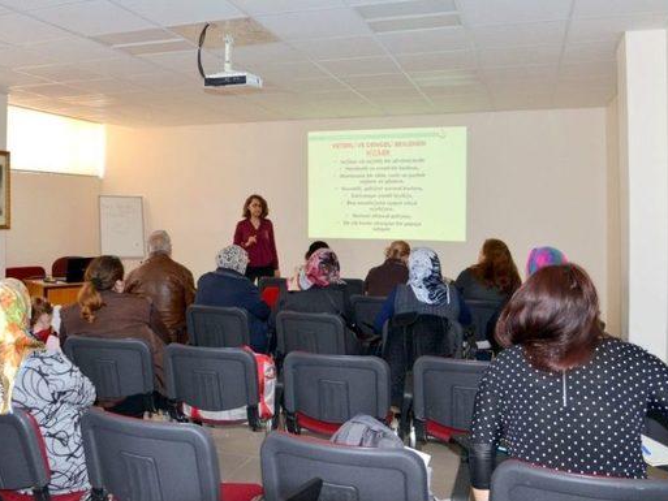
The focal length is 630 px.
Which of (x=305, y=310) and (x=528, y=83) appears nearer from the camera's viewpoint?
(x=305, y=310)

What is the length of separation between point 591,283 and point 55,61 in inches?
204

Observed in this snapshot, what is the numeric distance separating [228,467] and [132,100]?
5.11 meters

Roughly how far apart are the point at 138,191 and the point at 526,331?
8842mm

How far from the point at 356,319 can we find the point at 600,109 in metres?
4.69

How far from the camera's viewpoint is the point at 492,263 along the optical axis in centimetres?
462

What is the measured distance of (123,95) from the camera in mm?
6891

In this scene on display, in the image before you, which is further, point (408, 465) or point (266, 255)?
point (266, 255)

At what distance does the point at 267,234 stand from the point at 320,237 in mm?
1683

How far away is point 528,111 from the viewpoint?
25.5ft

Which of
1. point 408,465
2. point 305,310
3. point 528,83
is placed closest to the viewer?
point 408,465

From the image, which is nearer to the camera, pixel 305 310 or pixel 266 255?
pixel 305 310

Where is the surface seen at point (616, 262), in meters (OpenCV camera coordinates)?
(3.03, 0.13, 6.89)

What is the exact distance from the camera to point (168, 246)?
183 inches

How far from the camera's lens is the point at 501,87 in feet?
21.3

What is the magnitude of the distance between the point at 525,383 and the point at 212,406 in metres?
1.85

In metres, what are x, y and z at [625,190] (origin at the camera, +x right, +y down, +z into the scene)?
(2.15, -0.44, 4.74)

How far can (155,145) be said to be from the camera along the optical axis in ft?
31.0

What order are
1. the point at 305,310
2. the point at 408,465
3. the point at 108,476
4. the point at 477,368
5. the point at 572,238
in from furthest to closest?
the point at 572,238
the point at 305,310
the point at 477,368
the point at 108,476
the point at 408,465

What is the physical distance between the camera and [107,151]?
9.72 m

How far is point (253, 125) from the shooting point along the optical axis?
8.92m

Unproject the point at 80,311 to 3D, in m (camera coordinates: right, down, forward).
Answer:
(-1.35, 0.32, 3.29)

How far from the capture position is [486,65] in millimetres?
5594
